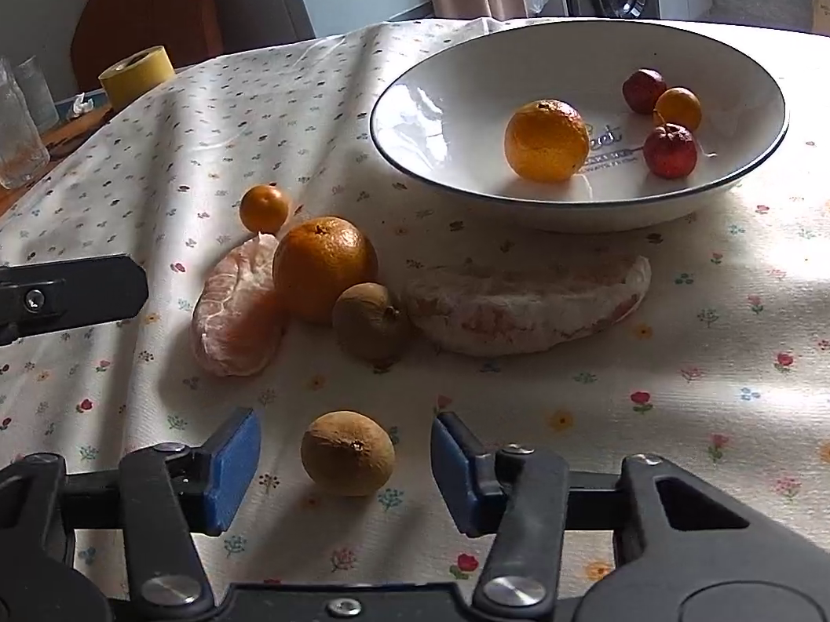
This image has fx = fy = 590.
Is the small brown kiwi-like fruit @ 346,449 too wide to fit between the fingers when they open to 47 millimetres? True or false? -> False
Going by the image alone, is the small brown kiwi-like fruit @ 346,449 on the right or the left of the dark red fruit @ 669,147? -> Left
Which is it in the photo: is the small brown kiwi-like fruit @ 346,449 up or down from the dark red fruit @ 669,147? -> Down
